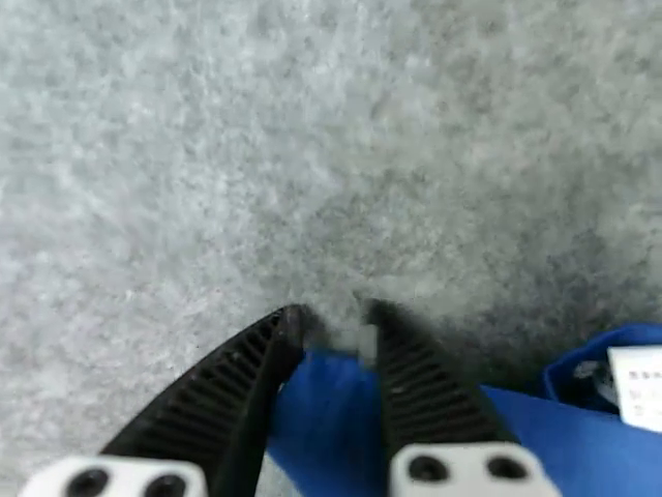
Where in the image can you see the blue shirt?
(320,414)

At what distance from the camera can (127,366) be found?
120 mm

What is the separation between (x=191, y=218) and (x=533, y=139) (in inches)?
3.15

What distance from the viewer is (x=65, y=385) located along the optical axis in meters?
0.120

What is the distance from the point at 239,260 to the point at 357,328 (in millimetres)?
35

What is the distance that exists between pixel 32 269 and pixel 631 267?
5.74 inches

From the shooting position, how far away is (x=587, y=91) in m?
0.104

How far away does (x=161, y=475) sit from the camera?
0.239ft

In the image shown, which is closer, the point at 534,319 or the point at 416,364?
the point at 416,364

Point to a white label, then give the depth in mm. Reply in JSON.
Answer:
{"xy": [639, 385], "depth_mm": 100}

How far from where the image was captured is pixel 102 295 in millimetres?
113

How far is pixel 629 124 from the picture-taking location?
0.352 ft

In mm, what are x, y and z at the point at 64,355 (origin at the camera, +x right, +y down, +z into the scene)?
(-63, 28, 117)

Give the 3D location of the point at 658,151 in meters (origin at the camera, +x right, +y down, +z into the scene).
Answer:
(0.079, -0.021, 0.110)

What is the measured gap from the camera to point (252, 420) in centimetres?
9.5

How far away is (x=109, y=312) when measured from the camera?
0.375ft

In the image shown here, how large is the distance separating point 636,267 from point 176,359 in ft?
0.391
